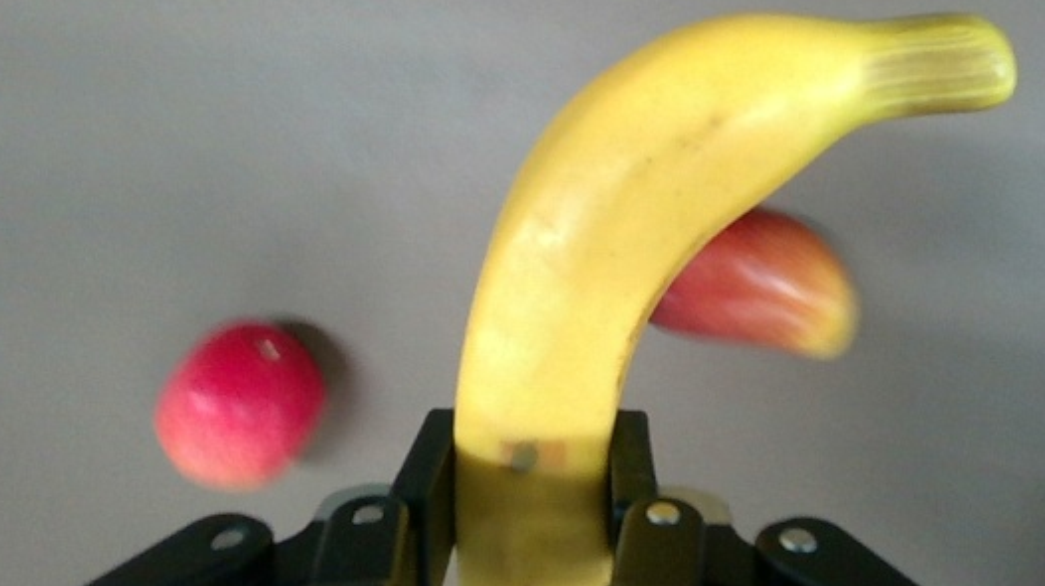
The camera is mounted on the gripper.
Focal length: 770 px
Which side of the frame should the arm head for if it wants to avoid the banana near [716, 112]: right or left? Left.
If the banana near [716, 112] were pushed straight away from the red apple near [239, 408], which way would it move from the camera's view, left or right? Right.
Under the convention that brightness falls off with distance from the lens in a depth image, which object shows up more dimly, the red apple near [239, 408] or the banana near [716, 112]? The red apple.
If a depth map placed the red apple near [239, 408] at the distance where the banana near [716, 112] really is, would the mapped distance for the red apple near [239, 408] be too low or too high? Too low.
